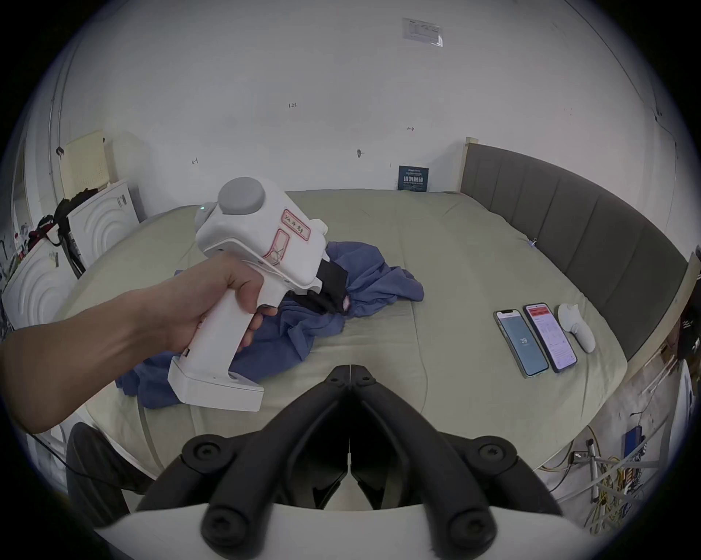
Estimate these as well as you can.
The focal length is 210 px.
Is pixel (x=305, y=176) out past 20 inches from the camera? Return JSON.

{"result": true}

Distance, pixel (x=349, y=150) to pixel (x=258, y=256)? Answer in inches. No need to be exact. Return JSON.

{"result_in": 41}

In the actual world, pixel (x=222, y=372) is how far from pixel (x=483, y=209)? Answer in inches. No need to be exact. Return JSON.

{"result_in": 39}

What's the z-distance of pixel (x=222, y=372) from the camera? Answer in inches. No need to be exact. Return JSON.

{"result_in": 5}

Give me the depth of pixel (x=483, y=209). Answer in inches. No need to be exact. Return JSON.

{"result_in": 29}

Let me know the depth of pixel (x=349, y=150). Answer in inches. No need to be exact. Return JSON.

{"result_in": 37}

Am I right that pixel (x=514, y=255) is closer to the camera than pixel (x=258, y=256), or not? Return JSON.

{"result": false}

How far away from the viewer does pixel (x=373, y=213) sit? Answer in inches. No need to be exact. Return JSON.

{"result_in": 27}

